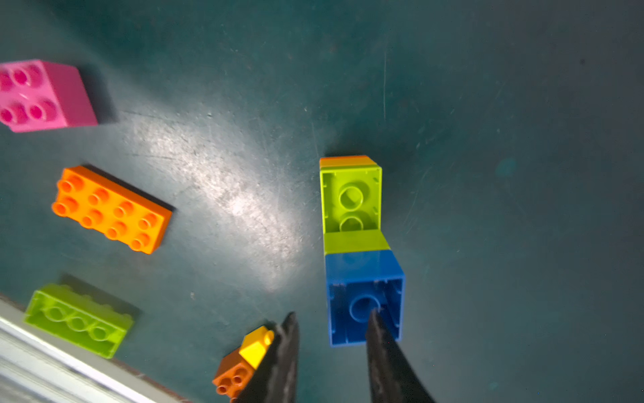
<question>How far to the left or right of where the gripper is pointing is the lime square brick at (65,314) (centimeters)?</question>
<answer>20.2 cm left, roughly.</answer>
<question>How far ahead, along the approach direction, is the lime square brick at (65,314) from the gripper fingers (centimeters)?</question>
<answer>I'd say 5.3 cm.</answer>
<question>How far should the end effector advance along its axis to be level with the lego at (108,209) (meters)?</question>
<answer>It's 0.071 m.</answer>
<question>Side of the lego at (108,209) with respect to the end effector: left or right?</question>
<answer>Left, judging by the image.</answer>
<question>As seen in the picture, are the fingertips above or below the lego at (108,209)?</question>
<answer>In the picture, the fingertips are below the lego at (108,209).</answer>
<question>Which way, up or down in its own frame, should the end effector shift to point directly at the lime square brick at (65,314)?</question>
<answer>It's down.</answer>
